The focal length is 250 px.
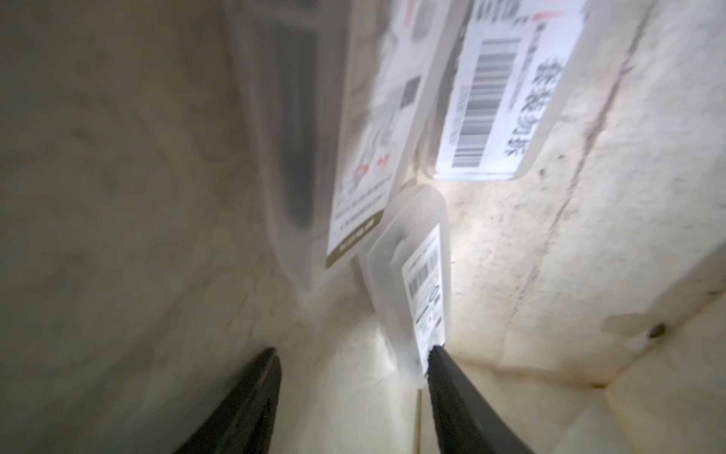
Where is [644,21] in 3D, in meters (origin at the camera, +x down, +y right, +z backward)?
(-0.051, 0.079, -0.069)

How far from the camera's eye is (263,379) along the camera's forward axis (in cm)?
7.2

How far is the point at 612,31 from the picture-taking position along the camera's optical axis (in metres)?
0.071

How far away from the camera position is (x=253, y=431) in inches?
2.53

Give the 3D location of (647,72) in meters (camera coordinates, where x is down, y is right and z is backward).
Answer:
(-0.041, 0.086, -0.074)

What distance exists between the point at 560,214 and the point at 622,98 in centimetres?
4.2

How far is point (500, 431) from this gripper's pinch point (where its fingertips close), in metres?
0.051

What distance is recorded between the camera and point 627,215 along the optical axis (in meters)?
0.100

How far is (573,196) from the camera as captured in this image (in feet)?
0.325

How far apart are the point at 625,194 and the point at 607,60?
49 mm

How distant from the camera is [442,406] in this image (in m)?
0.068

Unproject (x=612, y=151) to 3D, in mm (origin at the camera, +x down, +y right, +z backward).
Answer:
(-23, 88, -87)

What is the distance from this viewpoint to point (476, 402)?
6.4 cm

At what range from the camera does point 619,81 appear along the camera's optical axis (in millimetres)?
77

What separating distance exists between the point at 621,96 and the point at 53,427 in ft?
0.509

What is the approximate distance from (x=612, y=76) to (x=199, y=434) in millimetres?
139

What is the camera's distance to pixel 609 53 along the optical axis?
0.242ft

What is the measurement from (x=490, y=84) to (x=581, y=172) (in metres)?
0.054

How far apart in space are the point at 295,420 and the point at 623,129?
148mm
